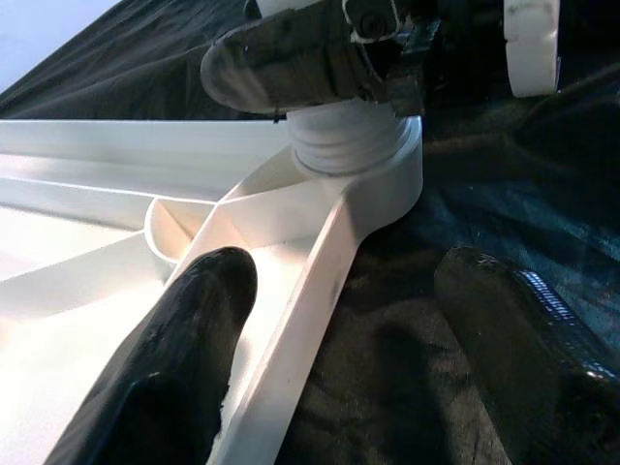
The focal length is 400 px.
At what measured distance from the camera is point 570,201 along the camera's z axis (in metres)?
0.151

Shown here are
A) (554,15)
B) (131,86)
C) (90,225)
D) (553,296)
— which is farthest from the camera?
(131,86)

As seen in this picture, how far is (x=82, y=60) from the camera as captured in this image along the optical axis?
19.13 inches

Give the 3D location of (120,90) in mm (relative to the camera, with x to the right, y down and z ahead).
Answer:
(-174, -127, 353)

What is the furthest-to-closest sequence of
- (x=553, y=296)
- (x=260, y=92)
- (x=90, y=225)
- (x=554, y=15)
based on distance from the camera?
(x=90, y=225) → (x=260, y=92) → (x=554, y=15) → (x=553, y=296)

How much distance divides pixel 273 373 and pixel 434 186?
11.2 centimetres

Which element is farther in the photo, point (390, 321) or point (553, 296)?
point (390, 321)

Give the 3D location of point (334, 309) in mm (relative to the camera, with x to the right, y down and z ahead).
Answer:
(8, 30, 154)

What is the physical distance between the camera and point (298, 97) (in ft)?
0.404

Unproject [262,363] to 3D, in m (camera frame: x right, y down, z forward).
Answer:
(-0.015, 0.038, 0.114)

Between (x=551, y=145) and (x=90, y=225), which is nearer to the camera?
(x=551, y=145)

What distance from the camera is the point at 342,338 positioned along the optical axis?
144 mm

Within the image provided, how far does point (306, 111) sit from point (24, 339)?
0.571 feet

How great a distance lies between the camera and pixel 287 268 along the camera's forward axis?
0.170 meters

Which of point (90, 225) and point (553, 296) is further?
point (90, 225)

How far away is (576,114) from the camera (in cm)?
17.7

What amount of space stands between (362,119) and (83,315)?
15.9cm

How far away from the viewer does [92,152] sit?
11.01 inches

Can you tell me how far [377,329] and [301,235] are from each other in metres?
0.057

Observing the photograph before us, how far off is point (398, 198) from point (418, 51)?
7.3 centimetres

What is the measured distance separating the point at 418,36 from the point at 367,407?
0.111m

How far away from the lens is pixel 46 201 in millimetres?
247

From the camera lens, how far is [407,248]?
0.163 metres
